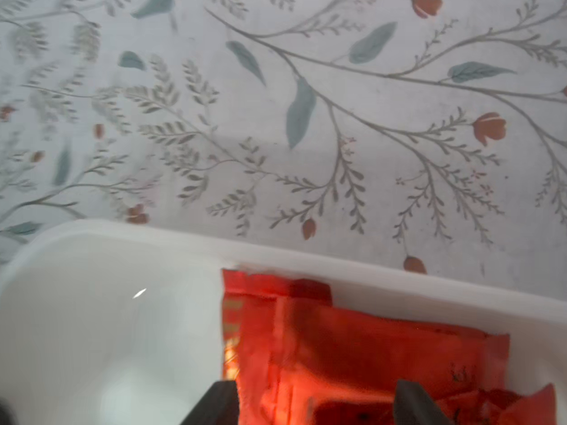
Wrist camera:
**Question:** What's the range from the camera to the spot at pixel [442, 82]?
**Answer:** approx. 155 millimeters

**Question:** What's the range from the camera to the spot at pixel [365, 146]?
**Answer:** approx. 162 millimeters

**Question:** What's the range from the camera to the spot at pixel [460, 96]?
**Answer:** approx. 151 millimeters

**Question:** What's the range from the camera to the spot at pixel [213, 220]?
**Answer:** approx. 182 millimeters

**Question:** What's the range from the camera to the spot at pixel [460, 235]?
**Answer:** approx. 140 millimeters

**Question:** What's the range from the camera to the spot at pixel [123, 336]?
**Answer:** approx. 178 millimeters

